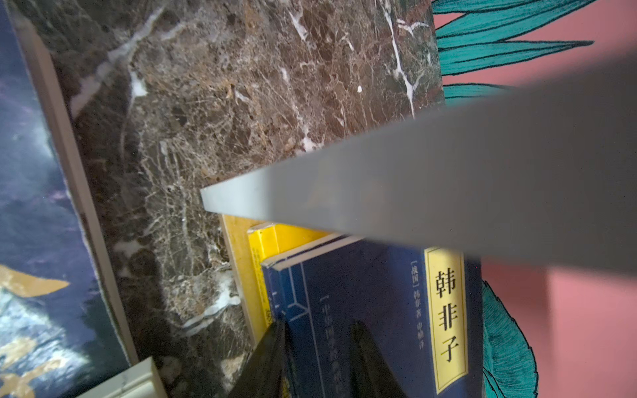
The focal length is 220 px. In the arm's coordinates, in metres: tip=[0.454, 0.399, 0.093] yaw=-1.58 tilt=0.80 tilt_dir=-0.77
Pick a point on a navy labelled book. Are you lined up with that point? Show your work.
Navy labelled book: at (346, 281)
Where the gripper would land if lowered vertically: (312, 334)
Error right in the picture ≈ 0.017 m
Error up in the picture ≈ 0.019 m
Picture right, in the arm's axes = (cos(yaw), sin(yaw)) = (cos(-1.58), sin(-1.58)) = (-0.009, -1.000)
Picture up, in the arm's axes = (-sin(yaw), cos(yaw)) = (1.000, -0.009)
Move = error right · picture right + error up · picture up = 0.017 · (-0.009, -1.000) + 0.019 · (1.000, -0.009) = (0.019, -0.017) m
Goal = tip + move = (0.454, 0.399) + (0.019, -0.017) = (0.473, 0.382) m
Length of the move = √(0.019² + (-0.017)²) = 0.025 m
Lined up (within 0.02 m)? 0.025 ≥ 0.02, so no
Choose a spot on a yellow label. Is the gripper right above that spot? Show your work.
Yellow label: at (443, 261)
Where the gripper would land if lowered vertically: (312, 334)
Error right in the picture ≈ 0.087 m
Error up in the picture ≈ 0.022 m
Picture right, in the arm's axes = (cos(yaw), sin(yaw)) = (cos(-1.58), sin(-1.58)) = (-0.009, -1.000)
Picture up, in the arm's axes = (-sin(yaw), cos(yaw)) = (1.000, -0.009)
Move = error right · picture right + error up · picture up = 0.087 · (-0.009, -1.000) + 0.022 · (1.000, -0.009) = (0.021, -0.087) m
Goal = tip + move = (0.454, 0.399) + (0.021, -0.087) = (0.475, 0.312) m
Length of the move = √(0.021² + (-0.087)²) = 0.089 m
Lined up (within 0.02 m)? 0.089 ≥ 0.02, so no
